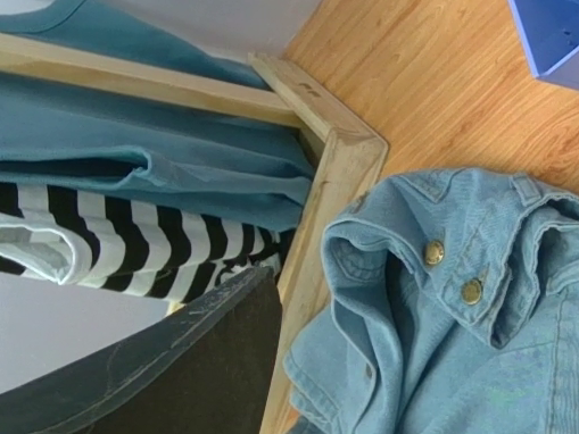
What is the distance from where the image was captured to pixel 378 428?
0.538 m

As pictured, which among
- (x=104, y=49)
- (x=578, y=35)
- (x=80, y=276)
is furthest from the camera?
(x=104, y=49)

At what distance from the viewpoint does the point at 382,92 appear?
663mm

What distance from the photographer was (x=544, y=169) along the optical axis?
47.2 cm

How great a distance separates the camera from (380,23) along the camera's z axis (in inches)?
26.77

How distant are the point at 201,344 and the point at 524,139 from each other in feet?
1.400

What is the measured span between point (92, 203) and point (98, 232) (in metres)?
0.034

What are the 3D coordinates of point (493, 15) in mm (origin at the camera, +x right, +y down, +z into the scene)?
(154, -154, 536)

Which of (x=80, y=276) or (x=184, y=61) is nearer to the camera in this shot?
(x=80, y=276)

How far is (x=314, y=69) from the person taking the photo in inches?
30.79

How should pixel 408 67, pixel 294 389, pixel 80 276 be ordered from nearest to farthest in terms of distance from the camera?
pixel 80 276
pixel 408 67
pixel 294 389

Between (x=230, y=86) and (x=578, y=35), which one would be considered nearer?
(x=578, y=35)

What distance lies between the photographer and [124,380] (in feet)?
0.307

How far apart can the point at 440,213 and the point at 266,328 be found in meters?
0.395

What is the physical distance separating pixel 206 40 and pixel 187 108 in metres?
0.188

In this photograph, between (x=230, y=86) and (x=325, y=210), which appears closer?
(x=325, y=210)

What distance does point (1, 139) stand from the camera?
52.8cm

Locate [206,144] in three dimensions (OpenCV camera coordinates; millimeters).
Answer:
(-64, -60, 634)

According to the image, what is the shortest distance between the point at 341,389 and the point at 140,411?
56.1 cm

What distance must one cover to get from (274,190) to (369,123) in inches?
4.77

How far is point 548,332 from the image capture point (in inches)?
16.39

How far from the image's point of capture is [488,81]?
533 millimetres

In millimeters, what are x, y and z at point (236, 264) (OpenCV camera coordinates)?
(-42, 40, 662)
